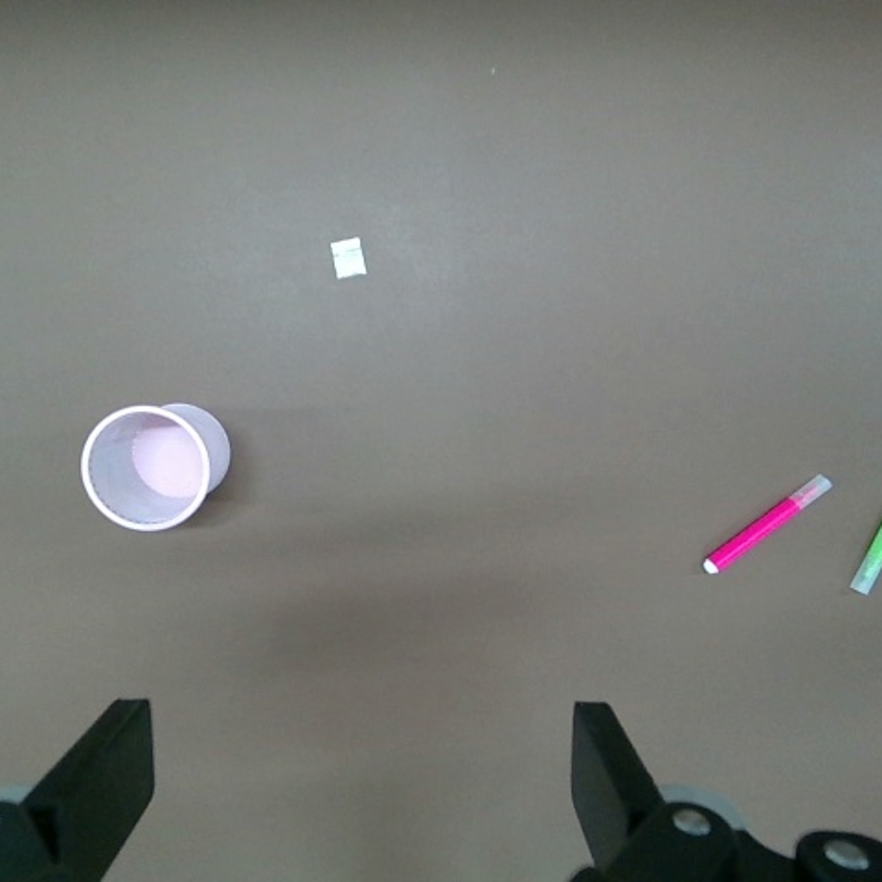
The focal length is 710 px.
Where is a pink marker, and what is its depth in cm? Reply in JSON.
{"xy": [757, 531], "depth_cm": 62.6}
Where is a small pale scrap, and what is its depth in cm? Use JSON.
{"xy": [350, 252], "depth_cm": 58.4}
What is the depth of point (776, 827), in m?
0.676
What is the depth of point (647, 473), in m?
0.623
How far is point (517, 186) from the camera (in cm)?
58.4
